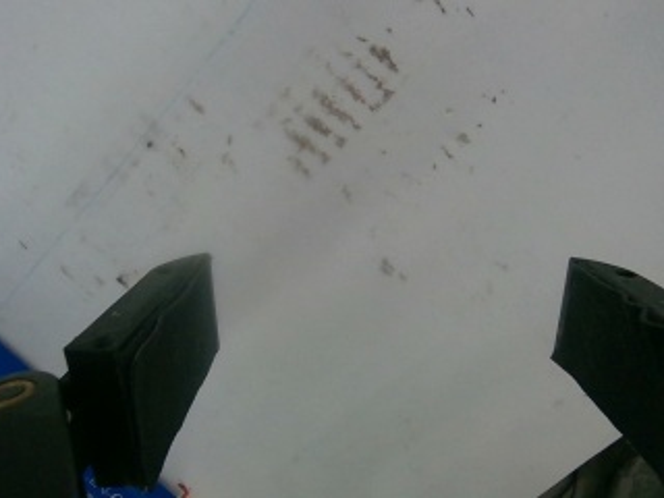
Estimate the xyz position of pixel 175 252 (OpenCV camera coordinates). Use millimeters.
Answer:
(-84, 2, 243)

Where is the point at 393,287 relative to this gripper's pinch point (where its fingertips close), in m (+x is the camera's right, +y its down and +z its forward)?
(0.021, 0.013, 0.125)

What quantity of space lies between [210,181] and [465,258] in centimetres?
13.8

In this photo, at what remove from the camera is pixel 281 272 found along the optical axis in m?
0.241

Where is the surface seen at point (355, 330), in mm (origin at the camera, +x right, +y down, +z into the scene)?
(13, 44, 245)

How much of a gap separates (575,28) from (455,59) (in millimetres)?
56

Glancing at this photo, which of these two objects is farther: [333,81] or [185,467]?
[185,467]

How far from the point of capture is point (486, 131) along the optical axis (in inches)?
8.58

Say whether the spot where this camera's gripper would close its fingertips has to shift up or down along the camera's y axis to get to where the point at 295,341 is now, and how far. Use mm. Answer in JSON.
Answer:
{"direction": "down", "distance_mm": 43}

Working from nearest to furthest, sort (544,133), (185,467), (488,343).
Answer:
(544,133)
(488,343)
(185,467)

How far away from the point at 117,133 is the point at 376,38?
0.139 meters

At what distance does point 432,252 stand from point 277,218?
0.082 meters

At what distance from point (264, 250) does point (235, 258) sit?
1.6 cm

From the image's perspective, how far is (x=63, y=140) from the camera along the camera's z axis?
0.235 m

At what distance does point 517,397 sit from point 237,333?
159 millimetres

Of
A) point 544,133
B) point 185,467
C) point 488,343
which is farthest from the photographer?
point 185,467

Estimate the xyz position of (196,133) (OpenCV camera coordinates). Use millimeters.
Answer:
(-69, -58, 229)

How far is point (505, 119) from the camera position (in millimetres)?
216

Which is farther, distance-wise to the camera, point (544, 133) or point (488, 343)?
point (488, 343)

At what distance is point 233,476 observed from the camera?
27.0 cm

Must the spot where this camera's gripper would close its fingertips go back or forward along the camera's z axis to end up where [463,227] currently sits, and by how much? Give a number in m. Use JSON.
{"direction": "forward", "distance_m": 0.115}

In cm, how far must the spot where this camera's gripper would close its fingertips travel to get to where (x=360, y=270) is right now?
12.4

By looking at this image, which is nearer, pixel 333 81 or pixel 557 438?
pixel 333 81

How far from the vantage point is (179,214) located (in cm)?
23.8

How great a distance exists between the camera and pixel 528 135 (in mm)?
217

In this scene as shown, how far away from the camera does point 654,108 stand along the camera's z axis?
0.688ft

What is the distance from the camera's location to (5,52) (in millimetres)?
228
